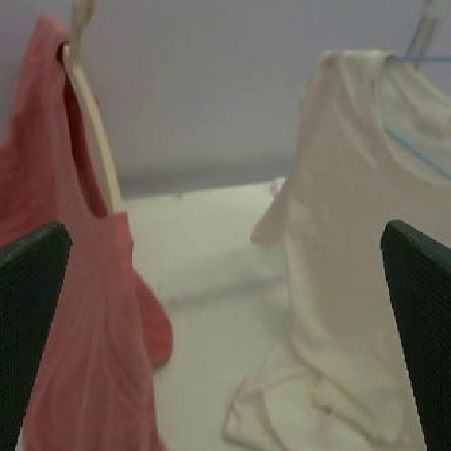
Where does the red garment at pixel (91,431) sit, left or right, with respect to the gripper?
Left.

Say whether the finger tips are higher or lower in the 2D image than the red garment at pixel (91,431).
Higher.

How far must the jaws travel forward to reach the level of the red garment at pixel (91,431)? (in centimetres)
Roughly 2.9 centimetres.

